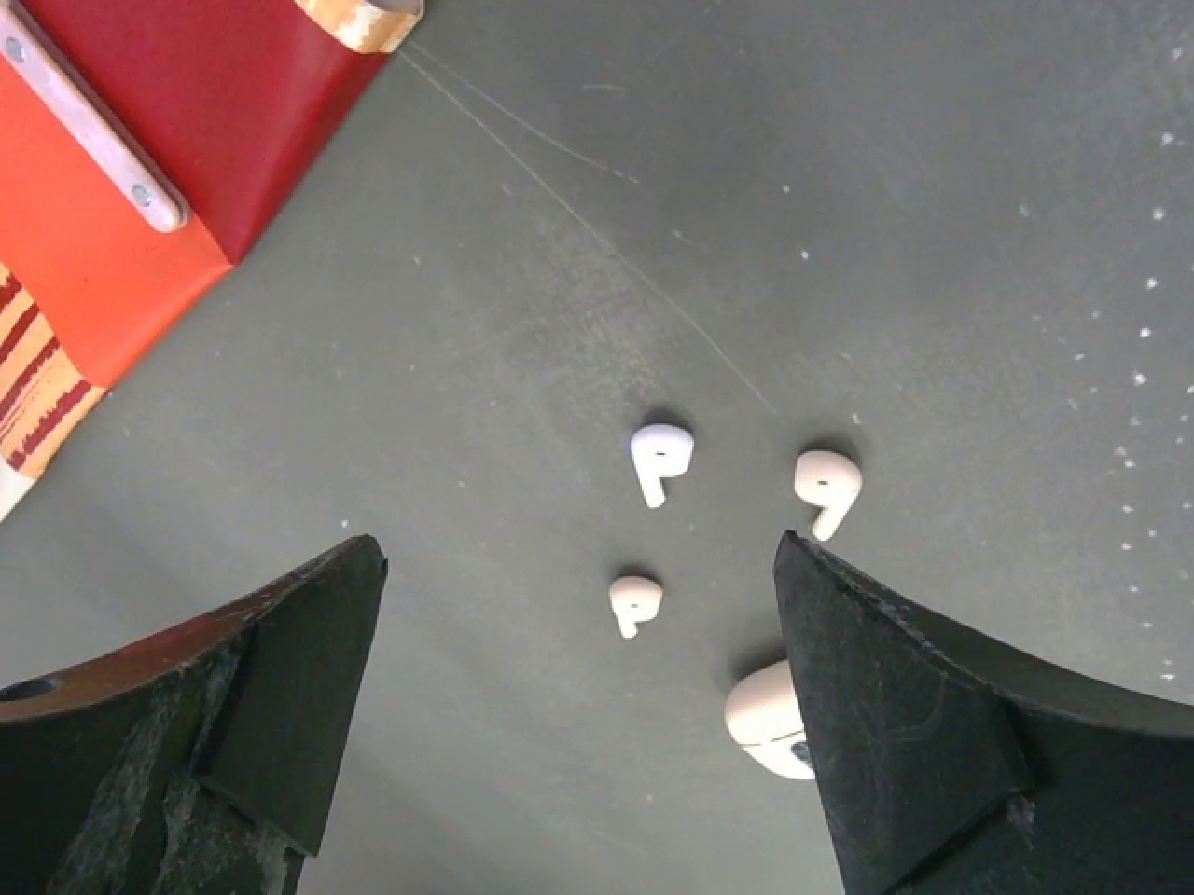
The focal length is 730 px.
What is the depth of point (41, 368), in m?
0.28
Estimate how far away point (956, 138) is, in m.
0.15
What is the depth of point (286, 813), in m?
0.10
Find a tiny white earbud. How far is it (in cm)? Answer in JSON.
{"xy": [637, 597], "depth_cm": 24.7}
